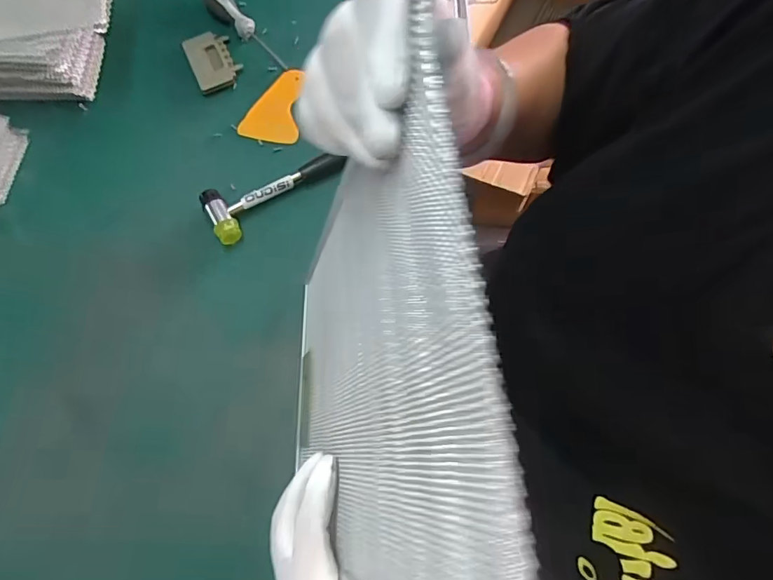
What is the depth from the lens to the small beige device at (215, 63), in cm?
57.7
